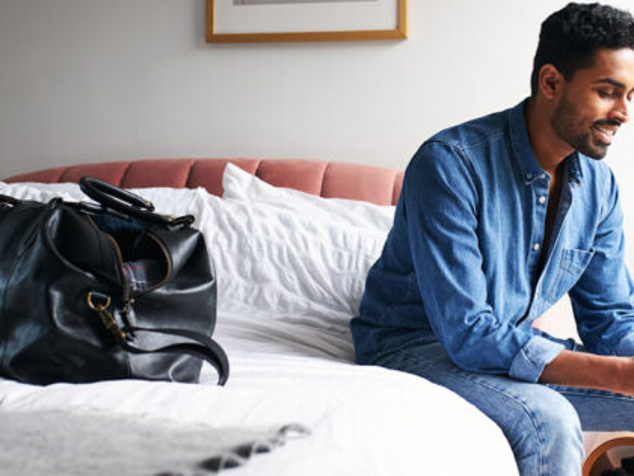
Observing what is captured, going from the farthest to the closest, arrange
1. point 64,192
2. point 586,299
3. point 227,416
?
point 64,192
point 586,299
point 227,416

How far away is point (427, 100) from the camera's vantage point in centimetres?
255

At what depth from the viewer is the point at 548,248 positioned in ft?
5.61

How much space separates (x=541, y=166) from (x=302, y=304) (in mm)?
649

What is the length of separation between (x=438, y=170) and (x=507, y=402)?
0.43 meters

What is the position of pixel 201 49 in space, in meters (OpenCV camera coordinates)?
(-0.36, -0.60, 2.77)

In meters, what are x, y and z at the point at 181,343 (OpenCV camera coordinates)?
(-0.21, 0.16, 1.36)

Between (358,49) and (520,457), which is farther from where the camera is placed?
(358,49)

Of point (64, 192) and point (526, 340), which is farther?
point (64, 192)

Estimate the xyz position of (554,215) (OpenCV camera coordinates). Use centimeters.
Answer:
(48, -5, 174)

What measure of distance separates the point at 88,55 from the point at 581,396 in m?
1.97

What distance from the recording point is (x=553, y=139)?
1671 mm

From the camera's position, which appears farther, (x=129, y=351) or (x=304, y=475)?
(x=129, y=351)

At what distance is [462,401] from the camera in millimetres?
1394

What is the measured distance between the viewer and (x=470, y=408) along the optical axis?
138 centimetres

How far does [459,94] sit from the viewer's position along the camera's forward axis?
252 centimetres

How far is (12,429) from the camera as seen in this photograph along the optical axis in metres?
0.93

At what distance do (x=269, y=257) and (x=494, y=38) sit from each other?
3.15 feet

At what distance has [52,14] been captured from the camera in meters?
2.91

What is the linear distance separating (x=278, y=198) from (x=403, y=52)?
617mm

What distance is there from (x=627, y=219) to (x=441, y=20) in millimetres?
779

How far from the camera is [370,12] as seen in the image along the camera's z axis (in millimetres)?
2579

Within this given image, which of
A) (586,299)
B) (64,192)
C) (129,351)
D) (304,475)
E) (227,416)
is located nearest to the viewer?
(304,475)
